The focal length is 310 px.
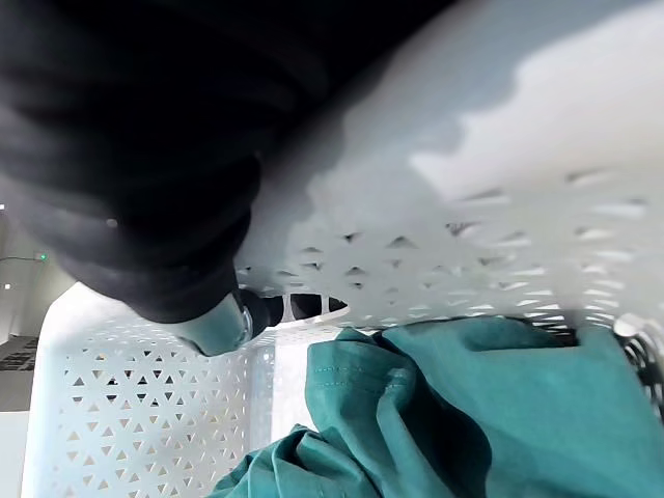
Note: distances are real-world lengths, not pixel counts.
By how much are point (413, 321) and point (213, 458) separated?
0.198 meters

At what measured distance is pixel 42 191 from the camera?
0.047 metres

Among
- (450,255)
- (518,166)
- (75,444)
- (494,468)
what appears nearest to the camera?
(518,166)

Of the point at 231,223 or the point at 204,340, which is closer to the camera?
the point at 231,223

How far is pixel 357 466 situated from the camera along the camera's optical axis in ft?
0.386

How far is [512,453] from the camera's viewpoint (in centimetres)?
10.2

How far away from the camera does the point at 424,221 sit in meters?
0.064

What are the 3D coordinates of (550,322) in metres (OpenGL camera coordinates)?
(0.078, -0.021, -0.107)

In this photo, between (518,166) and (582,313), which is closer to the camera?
(518,166)

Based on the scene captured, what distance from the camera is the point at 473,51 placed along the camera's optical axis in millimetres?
43

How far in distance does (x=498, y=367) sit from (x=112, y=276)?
0.110m

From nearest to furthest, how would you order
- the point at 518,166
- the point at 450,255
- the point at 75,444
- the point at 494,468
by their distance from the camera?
the point at 518,166, the point at 450,255, the point at 494,468, the point at 75,444

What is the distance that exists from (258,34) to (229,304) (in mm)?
61

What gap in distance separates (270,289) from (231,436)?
0.195m

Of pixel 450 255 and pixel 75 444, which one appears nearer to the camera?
pixel 450 255

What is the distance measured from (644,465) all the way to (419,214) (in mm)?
96

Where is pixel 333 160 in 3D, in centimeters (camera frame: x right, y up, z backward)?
(0.2, 1.8, -5.5)

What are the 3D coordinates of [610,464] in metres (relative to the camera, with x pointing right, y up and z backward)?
(0.081, -0.058, -0.086)

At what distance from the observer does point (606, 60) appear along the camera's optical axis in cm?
3.7

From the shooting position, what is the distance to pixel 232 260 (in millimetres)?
73

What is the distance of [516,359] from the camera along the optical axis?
3.88 inches

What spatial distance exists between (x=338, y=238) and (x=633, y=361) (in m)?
0.102

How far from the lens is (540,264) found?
0.075 m
